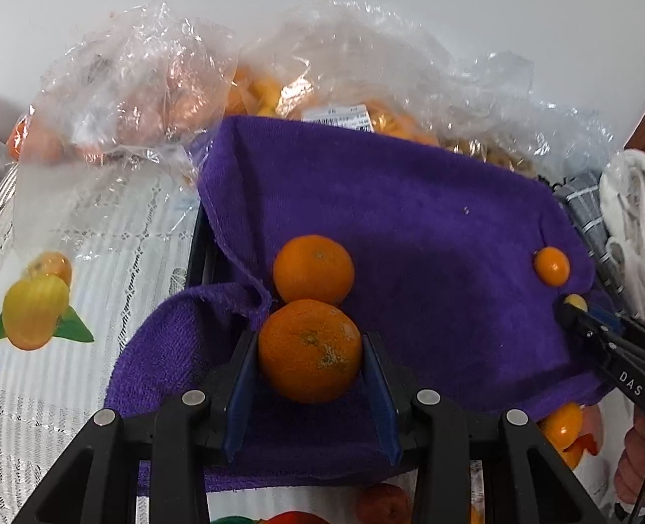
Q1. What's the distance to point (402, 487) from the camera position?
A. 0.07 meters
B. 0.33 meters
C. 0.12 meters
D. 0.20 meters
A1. C

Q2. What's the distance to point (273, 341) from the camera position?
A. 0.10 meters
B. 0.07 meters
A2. A

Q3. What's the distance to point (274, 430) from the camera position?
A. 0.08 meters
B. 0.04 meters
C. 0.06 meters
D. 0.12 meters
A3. D

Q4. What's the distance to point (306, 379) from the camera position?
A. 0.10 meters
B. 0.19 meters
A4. A

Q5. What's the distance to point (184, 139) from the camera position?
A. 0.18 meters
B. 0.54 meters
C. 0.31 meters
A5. A

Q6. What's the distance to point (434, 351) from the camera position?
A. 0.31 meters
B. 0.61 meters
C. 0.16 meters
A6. C

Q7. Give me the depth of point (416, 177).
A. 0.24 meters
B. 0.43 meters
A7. A

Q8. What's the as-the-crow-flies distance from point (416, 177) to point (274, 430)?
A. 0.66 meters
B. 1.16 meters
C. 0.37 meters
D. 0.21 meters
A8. D

